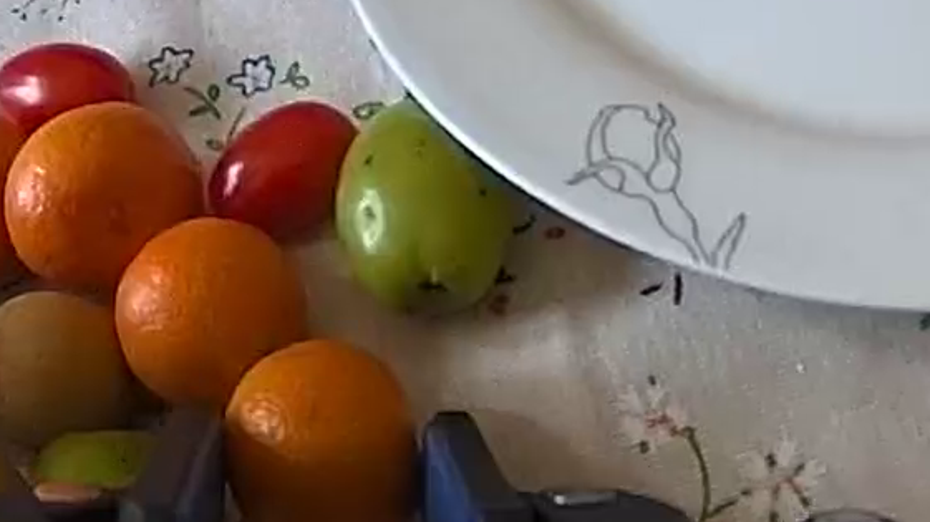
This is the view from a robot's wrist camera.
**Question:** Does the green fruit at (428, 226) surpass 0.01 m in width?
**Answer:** yes

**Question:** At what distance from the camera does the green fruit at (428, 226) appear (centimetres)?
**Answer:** 18.1 cm

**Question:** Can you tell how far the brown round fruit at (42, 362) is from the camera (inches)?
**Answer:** 7.4 in

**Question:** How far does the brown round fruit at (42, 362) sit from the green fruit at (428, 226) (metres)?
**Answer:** 0.064 m

